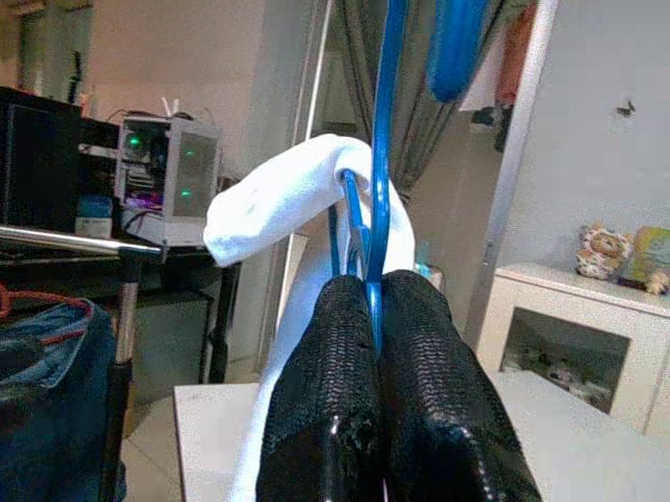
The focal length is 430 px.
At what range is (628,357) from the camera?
0.936 meters

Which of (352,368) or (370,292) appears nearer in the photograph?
(352,368)

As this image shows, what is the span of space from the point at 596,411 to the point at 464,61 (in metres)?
0.924

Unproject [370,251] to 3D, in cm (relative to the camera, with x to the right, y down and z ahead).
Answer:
(0.8, 0.1, 9.3)

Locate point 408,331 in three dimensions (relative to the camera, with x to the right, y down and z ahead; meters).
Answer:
(0.012, 0.014, 0.071)

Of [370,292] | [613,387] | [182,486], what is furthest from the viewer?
[613,387]

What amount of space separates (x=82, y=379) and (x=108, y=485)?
6.51 inches

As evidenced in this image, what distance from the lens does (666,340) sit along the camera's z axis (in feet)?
2.948

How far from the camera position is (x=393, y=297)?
8.5 cm

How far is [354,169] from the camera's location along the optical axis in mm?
161

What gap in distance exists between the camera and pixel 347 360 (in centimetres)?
6.2

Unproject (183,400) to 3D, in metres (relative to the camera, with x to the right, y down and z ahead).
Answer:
(-0.206, 0.208, 0.578)

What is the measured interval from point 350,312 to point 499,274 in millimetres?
1093

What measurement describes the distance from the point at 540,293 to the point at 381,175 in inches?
41.98

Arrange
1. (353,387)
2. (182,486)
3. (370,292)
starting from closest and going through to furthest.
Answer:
(353,387) < (370,292) < (182,486)

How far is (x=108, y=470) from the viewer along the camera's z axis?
632mm

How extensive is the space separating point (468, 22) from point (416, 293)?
4.8cm

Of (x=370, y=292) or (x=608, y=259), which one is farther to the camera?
(x=608, y=259)

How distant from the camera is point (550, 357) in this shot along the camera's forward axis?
104.2 centimetres

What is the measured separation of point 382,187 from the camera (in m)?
0.092

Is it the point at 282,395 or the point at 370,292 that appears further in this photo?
the point at 370,292

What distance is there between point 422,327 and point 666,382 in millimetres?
1115

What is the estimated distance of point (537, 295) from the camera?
3.391 feet
